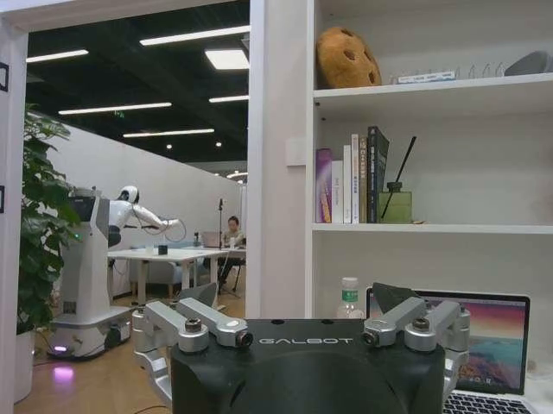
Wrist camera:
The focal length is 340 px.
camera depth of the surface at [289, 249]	1.14 meters
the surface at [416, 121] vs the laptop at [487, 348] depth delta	0.38 meters
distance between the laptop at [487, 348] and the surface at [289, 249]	0.62 meters
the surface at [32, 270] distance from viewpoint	1.98 meters
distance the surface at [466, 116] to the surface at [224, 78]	6.22 meters
